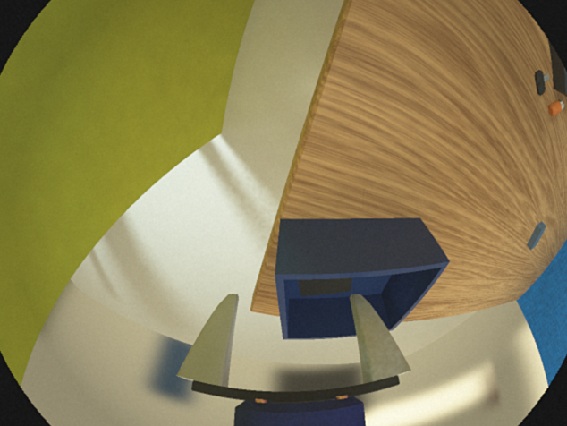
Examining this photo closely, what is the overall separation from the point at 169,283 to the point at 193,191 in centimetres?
120.6

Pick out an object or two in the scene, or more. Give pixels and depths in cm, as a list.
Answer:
- bin (351, 259): 10.9 cm

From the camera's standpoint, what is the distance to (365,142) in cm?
10.8

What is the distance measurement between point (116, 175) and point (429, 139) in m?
0.432

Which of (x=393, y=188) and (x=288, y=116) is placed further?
(x=288, y=116)

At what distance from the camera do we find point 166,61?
0.887 ft

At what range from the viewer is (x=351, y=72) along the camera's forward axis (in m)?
0.084

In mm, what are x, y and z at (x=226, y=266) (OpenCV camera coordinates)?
(-428, 400, 1402)

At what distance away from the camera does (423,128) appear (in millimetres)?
97

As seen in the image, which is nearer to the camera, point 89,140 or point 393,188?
point 393,188

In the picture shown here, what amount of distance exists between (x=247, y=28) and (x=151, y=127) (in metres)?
0.655

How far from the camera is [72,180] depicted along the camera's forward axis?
0.518ft

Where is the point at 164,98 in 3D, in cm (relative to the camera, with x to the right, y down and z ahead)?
(-26.4, -25.2, 32.8)

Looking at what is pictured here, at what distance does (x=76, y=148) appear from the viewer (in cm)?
15.0

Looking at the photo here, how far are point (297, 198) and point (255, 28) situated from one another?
0.887 meters

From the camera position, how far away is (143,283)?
174.7cm

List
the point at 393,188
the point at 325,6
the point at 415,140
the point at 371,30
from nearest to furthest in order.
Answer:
the point at 371,30, the point at 415,140, the point at 393,188, the point at 325,6

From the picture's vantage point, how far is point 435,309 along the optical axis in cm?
24.5
